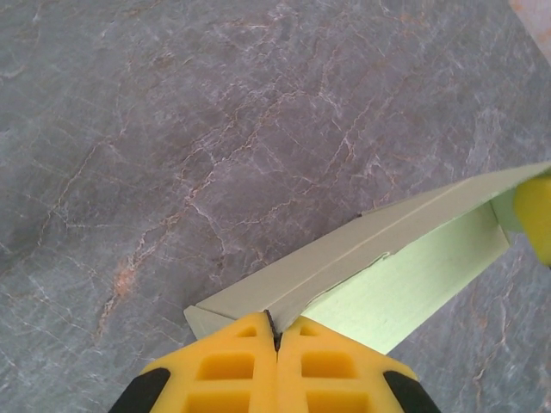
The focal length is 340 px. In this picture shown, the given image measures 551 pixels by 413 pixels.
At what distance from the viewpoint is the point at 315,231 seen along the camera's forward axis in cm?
25.0

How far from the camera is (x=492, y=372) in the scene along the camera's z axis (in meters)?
0.28

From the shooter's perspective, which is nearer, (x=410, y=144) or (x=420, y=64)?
(x=410, y=144)

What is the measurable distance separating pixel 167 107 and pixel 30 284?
135mm

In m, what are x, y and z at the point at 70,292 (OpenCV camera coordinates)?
(-0.111, 0.047, 0.185)

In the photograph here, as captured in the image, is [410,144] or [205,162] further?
[410,144]

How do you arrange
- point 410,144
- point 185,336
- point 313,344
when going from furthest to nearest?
1. point 410,144
2. point 185,336
3. point 313,344

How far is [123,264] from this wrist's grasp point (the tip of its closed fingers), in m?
0.14

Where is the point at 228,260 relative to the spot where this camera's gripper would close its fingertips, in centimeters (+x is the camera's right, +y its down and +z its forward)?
(-2.9, 0.0, 12.8)

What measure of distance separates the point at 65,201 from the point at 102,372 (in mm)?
98

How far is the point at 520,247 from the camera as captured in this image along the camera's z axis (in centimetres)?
32.9

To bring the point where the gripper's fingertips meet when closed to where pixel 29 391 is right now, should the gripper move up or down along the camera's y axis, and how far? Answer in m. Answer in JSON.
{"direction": "down", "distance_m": 0.058}

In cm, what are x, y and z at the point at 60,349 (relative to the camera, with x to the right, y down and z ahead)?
(-11.1, 7.5, 17.7)

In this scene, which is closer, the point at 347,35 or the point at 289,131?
the point at 289,131

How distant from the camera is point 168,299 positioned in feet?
0.66

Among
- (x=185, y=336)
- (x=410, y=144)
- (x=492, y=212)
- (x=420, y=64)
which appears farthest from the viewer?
(x=420, y=64)

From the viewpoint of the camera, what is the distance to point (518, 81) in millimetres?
403

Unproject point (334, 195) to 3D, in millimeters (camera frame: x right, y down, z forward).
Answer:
(49, -9, 265)

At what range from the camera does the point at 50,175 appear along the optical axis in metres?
0.20

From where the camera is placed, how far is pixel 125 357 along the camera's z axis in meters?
0.19

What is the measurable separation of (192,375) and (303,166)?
0.21m

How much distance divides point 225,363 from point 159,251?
5.83 inches

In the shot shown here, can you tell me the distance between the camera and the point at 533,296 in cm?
31.8

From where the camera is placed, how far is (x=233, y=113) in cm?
25.0

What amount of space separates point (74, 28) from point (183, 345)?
0.22 metres

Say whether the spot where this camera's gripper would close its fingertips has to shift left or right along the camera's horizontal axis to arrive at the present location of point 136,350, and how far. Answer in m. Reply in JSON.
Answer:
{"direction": "left", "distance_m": 0.077}

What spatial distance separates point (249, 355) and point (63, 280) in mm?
160
